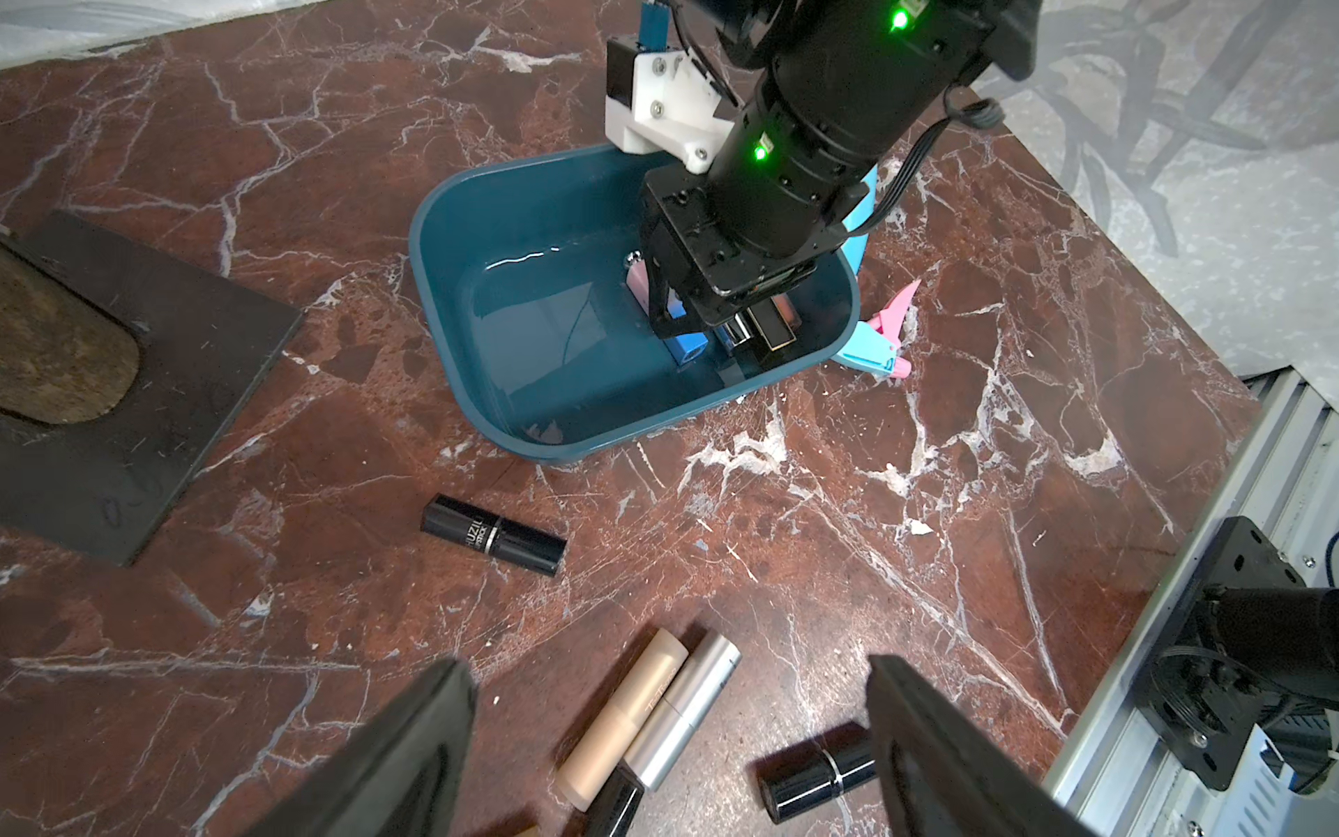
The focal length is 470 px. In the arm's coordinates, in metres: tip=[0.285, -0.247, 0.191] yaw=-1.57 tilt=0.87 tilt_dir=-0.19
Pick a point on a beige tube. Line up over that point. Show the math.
Beige tube: pixel (622, 717)
Where the gripper would land: (594, 641)
Error right in the image ≈ 0.014 m
Error up in the image ≈ -0.032 m
Image right, in the arm's axes = (cos(yaw), sin(yaw)) = (cos(-1.57), sin(-1.57)) = (0.001, -1.000)
Image up, in the arm's axes = (-sin(yaw), cos(yaw)) = (1.000, 0.001)
Move = error right × image right + error up × image up = 0.014 × (0.001, -1.000) + (-0.032) × (1.000, 0.001) = (-0.032, -0.014) m
Goal = tip + move = (0.285, -0.247) + (-0.032, -0.014) = (0.253, -0.261) m
Length of the move = √((-0.032)² + (-0.014)²) = 0.035 m
Lined up to begin with (within 0.02 m)? 0.035 ≥ 0.02, so no
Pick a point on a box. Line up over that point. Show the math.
Box: pixel (535, 328)
Where the gripper would land: (594, 641)
Error right in the image ≈ -0.048 m
Error up in the image ≈ 0.175 m
Image right, in the arm's axes = (cos(yaw), sin(yaw)) = (cos(-1.57), sin(-1.57)) = (0.001, -1.000)
Image up, in the arm's axes = (-sin(yaw), cos(yaw)) = (1.000, 0.001)
Move = error right × image right + error up × image up = -0.048 × (0.001, -1.000) + 0.175 × (1.000, 0.001) = (0.175, 0.048) m
Goal = tip + move = (0.285, -0.247) + (0.175, 0.048) = (0.460, -0.199) m
Length of the move = √(0.175² + 0.048²) = 0.181 m
Lined up to begin with (within 0.02 m)? 0.181 ≥ 0.02, so no
